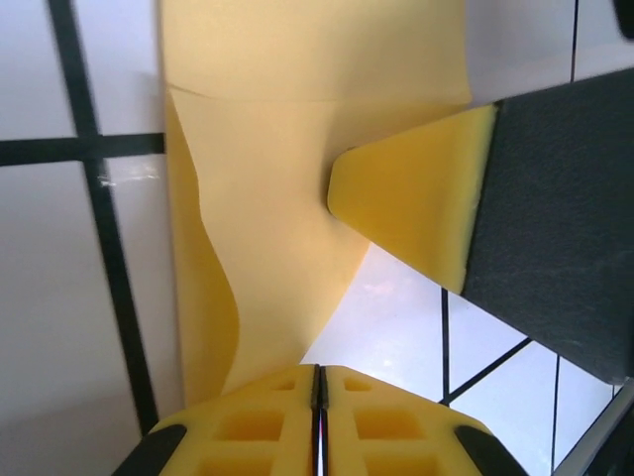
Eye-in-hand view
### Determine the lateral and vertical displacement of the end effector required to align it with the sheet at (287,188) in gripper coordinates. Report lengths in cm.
0.8 to the left / 4.2 up

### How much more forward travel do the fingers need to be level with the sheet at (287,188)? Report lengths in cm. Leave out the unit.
2.0

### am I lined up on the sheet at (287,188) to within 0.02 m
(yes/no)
no

